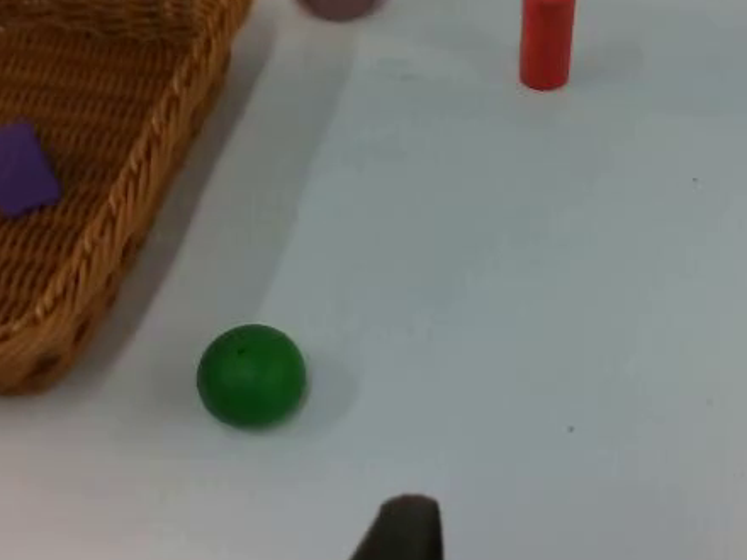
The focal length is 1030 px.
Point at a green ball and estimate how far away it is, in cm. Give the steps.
Position in the image: (250, 375)
Edges: (214, 340), (291, 417)
Apparent size = √((291 - 214)² + (417 - 340)²) = 109 px
Actual size ≈ 4.5 cm
Distance from the camera = focal length · actual size / apparent size = 1030 · 4.5 / 109 = 42.5 cm
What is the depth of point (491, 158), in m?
0.556
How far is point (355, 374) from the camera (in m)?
0.462
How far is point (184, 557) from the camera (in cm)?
40.5
